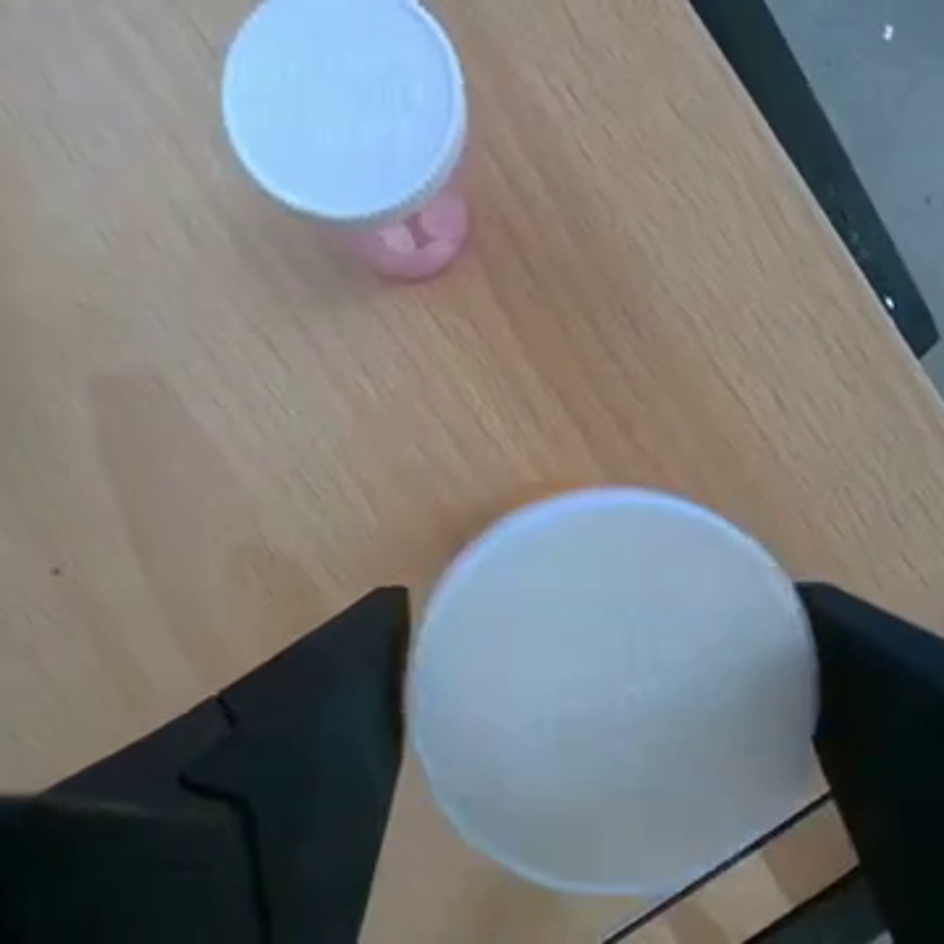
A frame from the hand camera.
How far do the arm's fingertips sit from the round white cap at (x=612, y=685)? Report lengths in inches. 0.7
